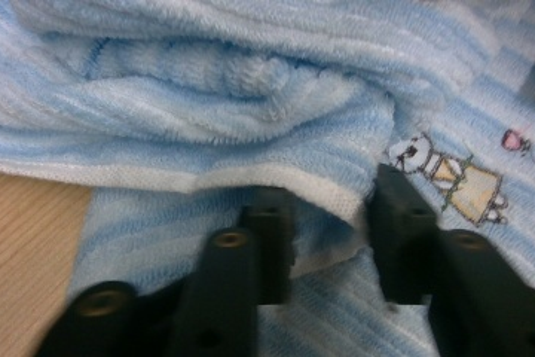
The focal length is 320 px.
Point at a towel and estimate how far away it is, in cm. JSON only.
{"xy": [171, 101], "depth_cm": 9.2}
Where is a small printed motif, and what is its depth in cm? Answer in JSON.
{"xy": [467, 183], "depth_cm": 12.1}
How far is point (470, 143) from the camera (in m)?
0.13
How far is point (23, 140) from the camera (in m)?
0.10
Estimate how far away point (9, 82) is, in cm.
10.0
